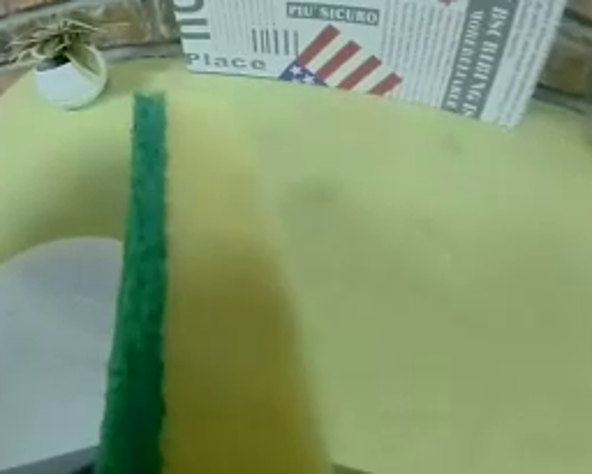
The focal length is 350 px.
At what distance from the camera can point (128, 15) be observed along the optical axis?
0.28 metres

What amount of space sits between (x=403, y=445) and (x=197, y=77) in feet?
0.94

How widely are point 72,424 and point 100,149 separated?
0.19 meters

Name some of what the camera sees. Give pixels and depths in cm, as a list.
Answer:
- small green plant [63,52]: 21.4 cm

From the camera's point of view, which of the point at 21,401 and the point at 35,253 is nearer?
the point at 21,401

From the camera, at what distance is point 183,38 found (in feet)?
0.84

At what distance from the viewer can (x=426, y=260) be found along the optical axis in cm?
16.8

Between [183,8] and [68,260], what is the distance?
0.21 metres

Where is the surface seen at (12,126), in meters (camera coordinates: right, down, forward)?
(-0.254, -0.114, 0.252)

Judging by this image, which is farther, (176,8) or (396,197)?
(176,8)

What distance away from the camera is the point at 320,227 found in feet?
0.58

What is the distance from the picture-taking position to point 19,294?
137 millimetres

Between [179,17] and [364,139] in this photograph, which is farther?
[179,17]

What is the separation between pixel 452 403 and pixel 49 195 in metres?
0.25

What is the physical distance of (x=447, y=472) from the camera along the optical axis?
11.2 cm

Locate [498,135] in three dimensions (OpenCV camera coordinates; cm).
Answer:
(13.5, -6.7, 22.9)

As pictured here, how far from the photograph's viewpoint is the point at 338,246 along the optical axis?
17.1 cm

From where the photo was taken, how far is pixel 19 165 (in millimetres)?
213
